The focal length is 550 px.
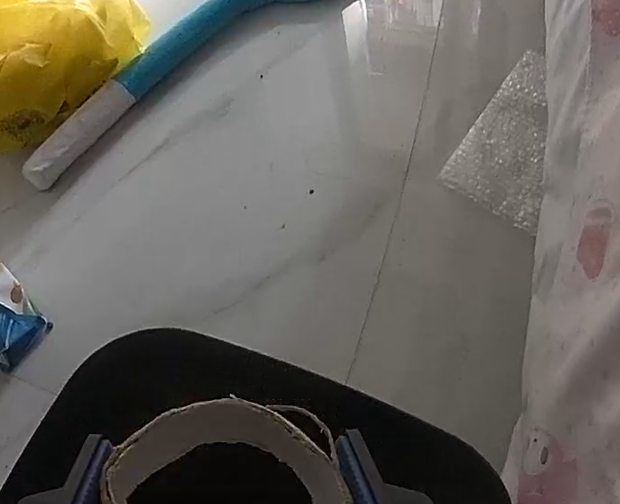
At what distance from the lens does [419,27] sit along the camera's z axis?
762 millimetres

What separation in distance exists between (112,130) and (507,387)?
602 millimetres

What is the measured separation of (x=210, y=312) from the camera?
0.570 meters

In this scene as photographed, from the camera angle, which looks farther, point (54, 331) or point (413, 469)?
point (54, 331)

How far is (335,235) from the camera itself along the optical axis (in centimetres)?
60.0

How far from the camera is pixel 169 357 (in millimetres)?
246

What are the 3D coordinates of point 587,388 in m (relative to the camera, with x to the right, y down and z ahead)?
(0.101, 0.046, 0.176)

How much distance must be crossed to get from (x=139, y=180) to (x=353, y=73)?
320 mm

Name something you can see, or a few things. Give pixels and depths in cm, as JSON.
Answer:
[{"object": "yellow plastic bag", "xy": [28, 65], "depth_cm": 63.7}, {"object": "teal long-handled plush toy", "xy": [216, 29], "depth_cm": 79.1}, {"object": "bubble-wrap sheet", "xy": [503, 154], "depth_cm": 62.7}]

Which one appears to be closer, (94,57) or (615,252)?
(615,252)

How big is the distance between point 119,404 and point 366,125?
1.682ft

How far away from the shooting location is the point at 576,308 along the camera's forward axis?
8.33 inches

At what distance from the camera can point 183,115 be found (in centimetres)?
72.6

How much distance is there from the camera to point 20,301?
0.569m

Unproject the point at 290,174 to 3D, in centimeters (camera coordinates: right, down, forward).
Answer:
(-2.2, -9.2, 64.9)

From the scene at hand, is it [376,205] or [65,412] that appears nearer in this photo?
[65,412]

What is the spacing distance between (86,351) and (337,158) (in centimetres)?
36.6

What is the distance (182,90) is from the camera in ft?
2.465
